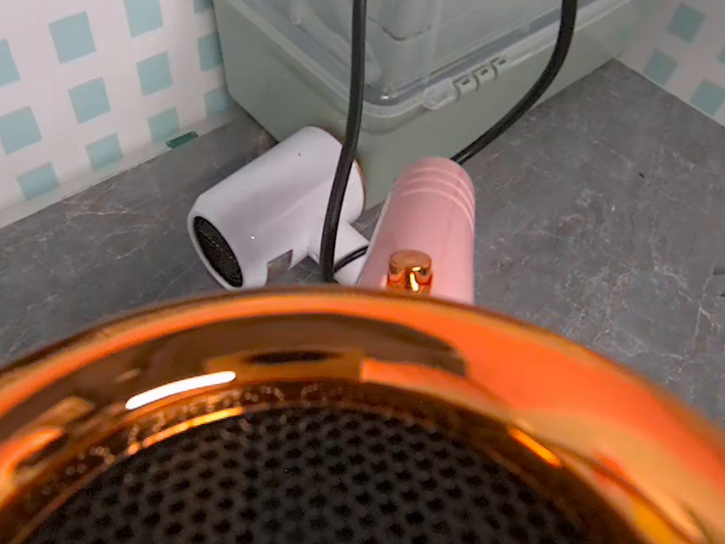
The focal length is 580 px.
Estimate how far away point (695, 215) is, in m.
0.511
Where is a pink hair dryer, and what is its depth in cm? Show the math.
Position in the image: (418, 259)
Edge pixels: (378, 219), (473, 233)
Apparent size = √((473 - 378)² + (233 - 219)²) = 96 px
Actual size ≈ 3.1 cm
Depth = focal length · actual size / apparent size = 580 · 3.1 / 96 = 18.7 cm
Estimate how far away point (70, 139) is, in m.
0.481
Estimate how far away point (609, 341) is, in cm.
42.8
